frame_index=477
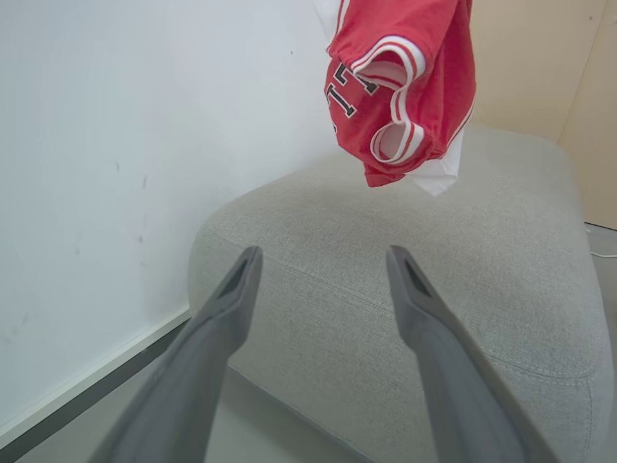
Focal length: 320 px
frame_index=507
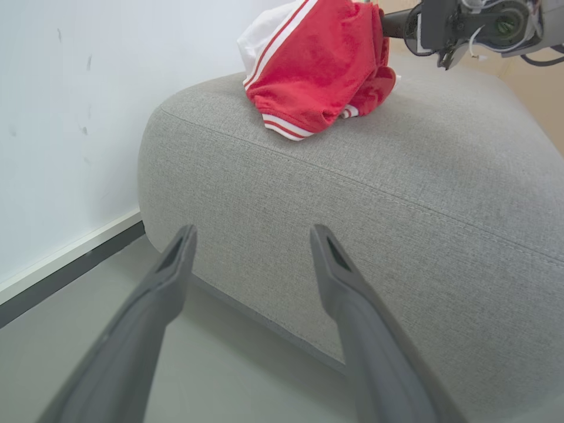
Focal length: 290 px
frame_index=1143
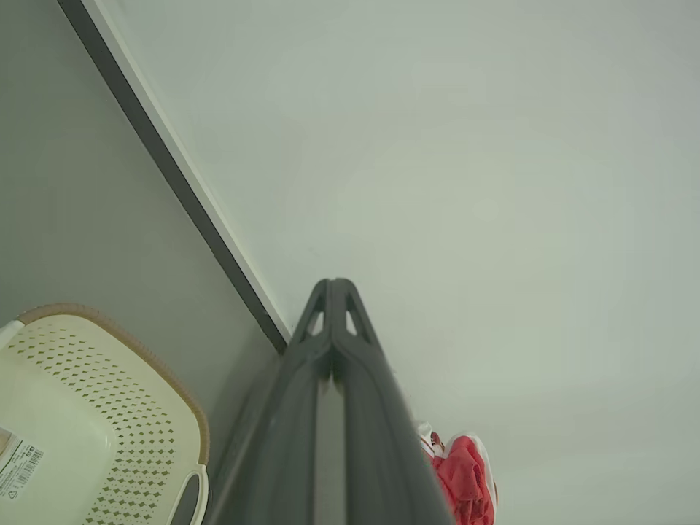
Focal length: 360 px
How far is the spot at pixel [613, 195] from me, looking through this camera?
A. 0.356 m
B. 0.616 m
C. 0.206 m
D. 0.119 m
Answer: B
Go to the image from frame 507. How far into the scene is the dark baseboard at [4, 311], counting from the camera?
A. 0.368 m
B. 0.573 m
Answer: A
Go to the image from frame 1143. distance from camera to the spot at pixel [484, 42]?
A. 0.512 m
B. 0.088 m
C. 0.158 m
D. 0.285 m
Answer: A
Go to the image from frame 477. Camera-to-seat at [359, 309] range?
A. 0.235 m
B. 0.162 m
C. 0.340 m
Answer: C
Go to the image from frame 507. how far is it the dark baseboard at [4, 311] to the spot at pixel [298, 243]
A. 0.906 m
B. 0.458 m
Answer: B
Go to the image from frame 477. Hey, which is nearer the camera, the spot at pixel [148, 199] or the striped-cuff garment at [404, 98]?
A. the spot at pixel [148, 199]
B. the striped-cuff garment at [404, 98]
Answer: B
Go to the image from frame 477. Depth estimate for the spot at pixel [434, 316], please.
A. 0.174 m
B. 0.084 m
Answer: B
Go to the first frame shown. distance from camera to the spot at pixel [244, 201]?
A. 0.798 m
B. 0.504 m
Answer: B
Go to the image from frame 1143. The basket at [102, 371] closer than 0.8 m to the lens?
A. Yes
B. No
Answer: A
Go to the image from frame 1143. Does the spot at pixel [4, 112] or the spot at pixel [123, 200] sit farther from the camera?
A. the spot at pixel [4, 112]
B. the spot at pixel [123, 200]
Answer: B
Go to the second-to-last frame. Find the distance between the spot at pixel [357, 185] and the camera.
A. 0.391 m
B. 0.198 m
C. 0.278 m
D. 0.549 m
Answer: C
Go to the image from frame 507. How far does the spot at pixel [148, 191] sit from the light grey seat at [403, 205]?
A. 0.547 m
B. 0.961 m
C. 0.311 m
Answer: C
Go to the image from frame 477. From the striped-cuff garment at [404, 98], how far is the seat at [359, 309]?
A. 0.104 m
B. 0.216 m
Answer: B
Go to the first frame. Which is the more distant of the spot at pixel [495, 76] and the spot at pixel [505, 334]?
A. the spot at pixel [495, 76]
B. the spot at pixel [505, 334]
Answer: A
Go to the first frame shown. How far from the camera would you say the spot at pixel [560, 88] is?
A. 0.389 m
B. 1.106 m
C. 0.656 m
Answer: B
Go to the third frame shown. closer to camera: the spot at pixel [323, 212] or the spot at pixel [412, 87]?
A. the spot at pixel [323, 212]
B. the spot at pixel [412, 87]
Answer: B
